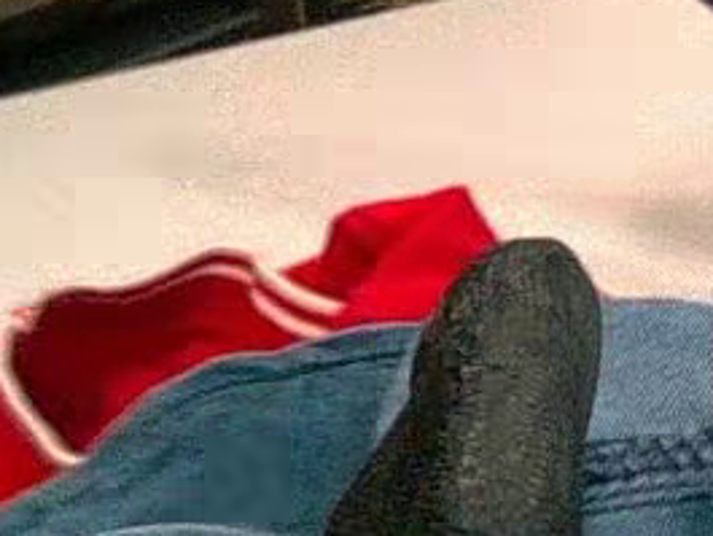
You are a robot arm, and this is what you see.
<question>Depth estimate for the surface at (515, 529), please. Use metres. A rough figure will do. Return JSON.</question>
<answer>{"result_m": 0.06}</answer>
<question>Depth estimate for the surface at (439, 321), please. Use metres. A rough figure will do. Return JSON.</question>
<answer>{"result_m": 0.09}</answer>
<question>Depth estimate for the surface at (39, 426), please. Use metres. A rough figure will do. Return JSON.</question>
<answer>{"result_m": 0.28}</answer>
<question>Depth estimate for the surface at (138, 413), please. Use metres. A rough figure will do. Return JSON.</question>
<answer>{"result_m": 0.19}</answer>
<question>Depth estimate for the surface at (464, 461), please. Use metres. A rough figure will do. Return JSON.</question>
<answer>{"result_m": 0.07}</answer>
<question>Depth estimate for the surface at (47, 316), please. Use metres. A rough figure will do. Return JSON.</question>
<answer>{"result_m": 0.28}</answer>
